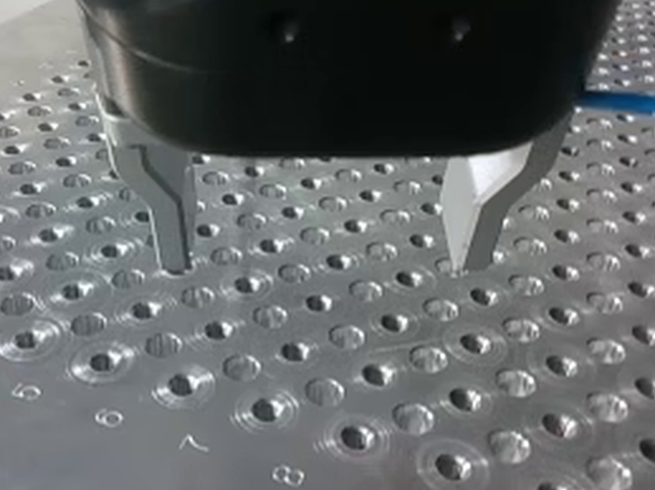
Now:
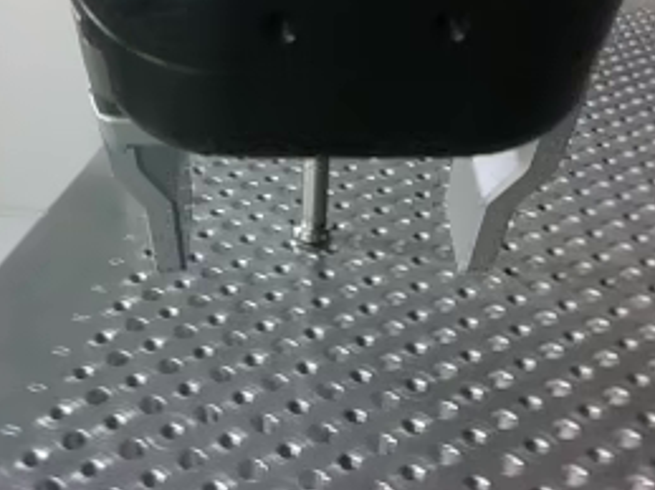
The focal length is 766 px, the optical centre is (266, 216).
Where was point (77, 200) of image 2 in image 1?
[4, 35]
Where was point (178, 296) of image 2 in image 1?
[65, 117]
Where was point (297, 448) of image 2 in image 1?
[124, 253]
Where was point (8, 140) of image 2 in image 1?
hidden
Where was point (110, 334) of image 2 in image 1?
out of view
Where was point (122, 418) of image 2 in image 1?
out of view
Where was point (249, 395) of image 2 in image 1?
[95, 203]
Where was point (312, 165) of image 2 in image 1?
out of view
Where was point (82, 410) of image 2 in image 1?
out of view
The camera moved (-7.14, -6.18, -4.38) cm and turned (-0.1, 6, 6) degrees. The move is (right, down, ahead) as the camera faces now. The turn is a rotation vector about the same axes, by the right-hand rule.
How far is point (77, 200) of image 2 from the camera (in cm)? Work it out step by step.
Same point in image 1: (4, 35)
Lens distortion: small
With the camera's turn undone = (4, 35) rotated by (0.1, -6, -6) degrees = (-108, 60)
Disparity in x = -108 - 77 = -185 px
Pixels from centre = -108 - 266 = -374 px
Depth = (focal length × move right - pixels from centre × move ahead) / disparity = (766 × (-7.14) - (-374) × (-4.38)) / (-185) = (-5469.24 - 1638.12) / (-185) = -7107.36 / (-185) = 38.4 cm
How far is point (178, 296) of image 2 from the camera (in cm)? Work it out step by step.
Same point in image 1: (65, 117)
Lens distortion: small
With the camera's turn undone = (65, 117) rotated by (0.1, -6, -6) degrees = (-33, 139)
Disparity in x = -33 - 178 = -211 px
Pixels from centre = -33 - 266 = -299 px
Depth = (focal length × move right - pixels from centre × move ahead) / disparity = (766 × (-7.14) - (-299) × (-4.38)) / (-211) = (-5469.24 - 1309.62) / (-211) = -6778.86 / (-211) = 32.1 cm
